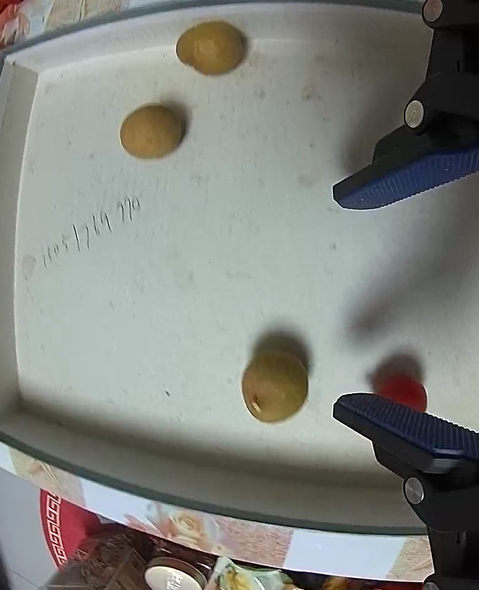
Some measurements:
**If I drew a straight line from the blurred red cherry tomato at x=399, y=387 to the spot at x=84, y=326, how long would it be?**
147 mm

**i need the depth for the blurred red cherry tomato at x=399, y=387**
136 mm

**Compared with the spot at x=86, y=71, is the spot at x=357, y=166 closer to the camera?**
yes

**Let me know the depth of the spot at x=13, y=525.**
983 mm

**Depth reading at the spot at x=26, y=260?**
180 mm

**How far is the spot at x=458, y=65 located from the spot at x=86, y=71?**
178 mm

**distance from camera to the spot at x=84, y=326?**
175 mm

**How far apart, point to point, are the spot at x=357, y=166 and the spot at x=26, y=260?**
171 mm

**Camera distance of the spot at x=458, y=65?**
61 mm

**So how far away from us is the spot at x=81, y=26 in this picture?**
129 mm

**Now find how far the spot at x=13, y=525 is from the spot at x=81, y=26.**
1482 mm

